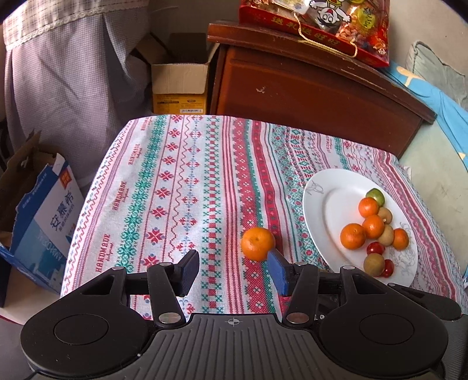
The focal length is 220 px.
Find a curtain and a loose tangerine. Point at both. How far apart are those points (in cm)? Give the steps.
Curtain: pixel (67, 76), depth: about 27.2 cm
Loose tangerine: pixel (257, 243), depth: about 19.7 cm
Offset in the image plane: about 44.0 cm
Depth offset = 27.2 - 19.7 = 7.5 cm
Total distance = sqrt(offset in the image plane^2 + depth offset^2) = sqrt(44.0^2 + 7.5^2) = 44.6 cm
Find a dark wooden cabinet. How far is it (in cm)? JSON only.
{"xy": [307, 85], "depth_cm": 30.6}
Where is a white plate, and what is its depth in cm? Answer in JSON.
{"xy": [318, 204], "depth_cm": 25.7}
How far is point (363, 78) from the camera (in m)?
0.27
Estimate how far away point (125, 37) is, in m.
0.29
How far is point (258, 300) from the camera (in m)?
0.18
